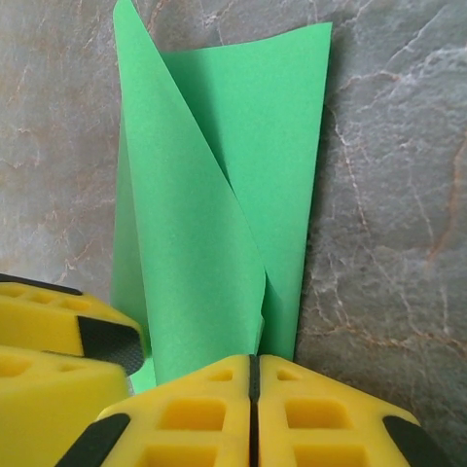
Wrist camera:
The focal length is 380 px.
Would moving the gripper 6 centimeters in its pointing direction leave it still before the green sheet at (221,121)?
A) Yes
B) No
B)
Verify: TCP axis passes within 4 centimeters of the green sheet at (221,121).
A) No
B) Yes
A)
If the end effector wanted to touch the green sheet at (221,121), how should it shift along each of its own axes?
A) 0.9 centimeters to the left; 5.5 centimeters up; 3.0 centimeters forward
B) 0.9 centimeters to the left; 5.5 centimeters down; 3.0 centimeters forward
A)
